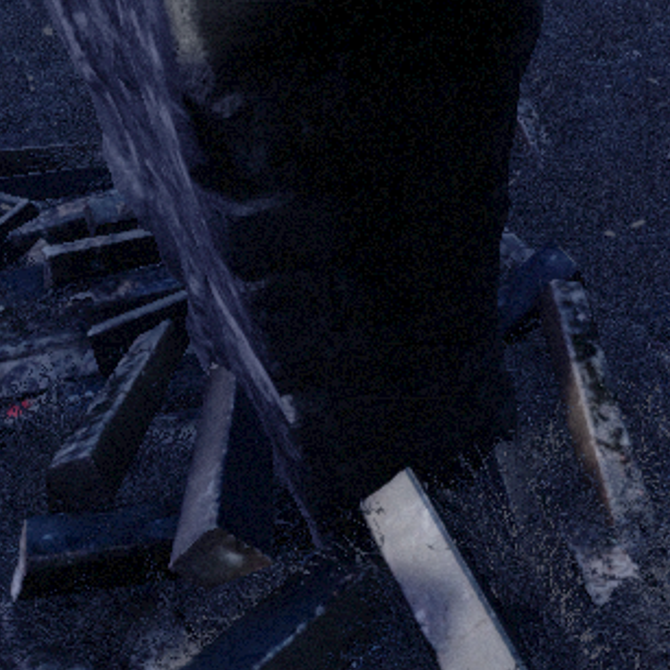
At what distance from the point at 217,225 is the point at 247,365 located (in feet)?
2.71

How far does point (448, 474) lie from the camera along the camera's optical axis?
2.56 meters

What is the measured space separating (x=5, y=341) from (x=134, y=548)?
1995 millimetres

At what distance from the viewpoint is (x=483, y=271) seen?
6.89ft

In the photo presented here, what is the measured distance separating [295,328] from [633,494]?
142cm

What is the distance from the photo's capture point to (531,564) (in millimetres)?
2204

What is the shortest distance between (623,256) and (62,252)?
9.65ft

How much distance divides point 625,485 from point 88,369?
259 centimetres

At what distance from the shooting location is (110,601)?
8.17ft

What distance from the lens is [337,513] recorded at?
7.97ft

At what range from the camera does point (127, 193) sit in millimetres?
4028

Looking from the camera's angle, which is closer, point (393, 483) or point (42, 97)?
point (393, 483)

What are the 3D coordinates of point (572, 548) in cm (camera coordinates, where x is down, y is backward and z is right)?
(70, -232, 80)

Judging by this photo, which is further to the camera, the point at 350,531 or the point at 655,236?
the point at 655,236

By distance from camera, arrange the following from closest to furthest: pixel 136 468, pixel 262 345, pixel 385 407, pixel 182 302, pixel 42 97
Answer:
pixel 262 345 → pixel 385 407 → pixel 136 468 → pixel 182 302 → pixel 42 97

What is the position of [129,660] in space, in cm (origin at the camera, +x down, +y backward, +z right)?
(102, -236, -64)

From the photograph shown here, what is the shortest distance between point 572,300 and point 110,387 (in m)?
1.95

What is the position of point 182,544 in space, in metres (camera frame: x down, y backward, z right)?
(0.62, -2.21, -0.45)

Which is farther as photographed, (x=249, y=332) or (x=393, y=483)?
(x=393, y=483)

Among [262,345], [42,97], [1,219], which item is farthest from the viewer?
[42,97]

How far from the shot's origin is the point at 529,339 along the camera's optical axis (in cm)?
317

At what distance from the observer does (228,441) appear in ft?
8.36

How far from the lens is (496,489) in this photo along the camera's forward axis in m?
2.58
